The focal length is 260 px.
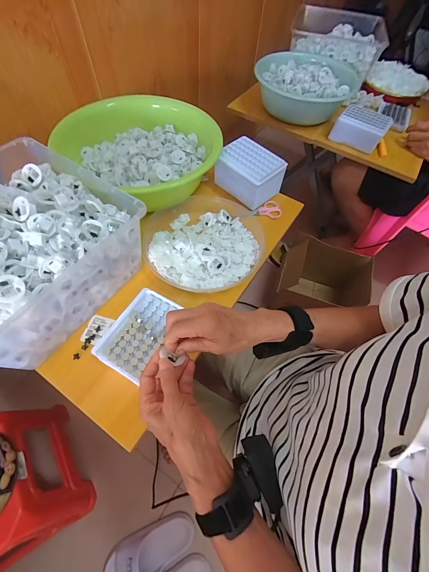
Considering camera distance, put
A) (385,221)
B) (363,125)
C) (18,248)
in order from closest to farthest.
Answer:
(18,248) → (363,125) → (385,221)

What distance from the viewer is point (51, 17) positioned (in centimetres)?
50.5

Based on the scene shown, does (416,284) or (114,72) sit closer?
(416,284)

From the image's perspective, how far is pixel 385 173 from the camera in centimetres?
74.1

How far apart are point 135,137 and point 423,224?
2.900ft

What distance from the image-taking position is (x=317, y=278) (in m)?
1.056

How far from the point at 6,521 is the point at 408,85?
161.6cm

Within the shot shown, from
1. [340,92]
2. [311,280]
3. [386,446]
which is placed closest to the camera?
[386,446]

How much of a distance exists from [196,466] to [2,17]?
735 mm

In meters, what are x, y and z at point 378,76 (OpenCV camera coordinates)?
(0.570, -0.728, 0.902)

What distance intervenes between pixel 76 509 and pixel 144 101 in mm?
1003

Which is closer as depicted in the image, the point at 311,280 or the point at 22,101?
the point at 22,101

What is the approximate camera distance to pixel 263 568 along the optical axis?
23.5 cm

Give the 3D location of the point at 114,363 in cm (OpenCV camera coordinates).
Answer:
(-14.5, 11.2, 37.4)

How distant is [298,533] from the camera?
203 mm

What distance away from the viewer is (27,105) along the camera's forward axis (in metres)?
0.551

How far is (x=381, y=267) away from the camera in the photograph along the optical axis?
1.290 m

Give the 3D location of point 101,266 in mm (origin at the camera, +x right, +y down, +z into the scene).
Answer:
(-167, -28, 382)

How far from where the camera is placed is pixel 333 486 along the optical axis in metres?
0.197

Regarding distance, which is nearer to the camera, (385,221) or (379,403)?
(379,403)

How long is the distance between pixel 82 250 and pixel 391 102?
1112 millimetres

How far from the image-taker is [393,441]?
0.178 meters

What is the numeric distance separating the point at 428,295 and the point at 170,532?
83.0cm
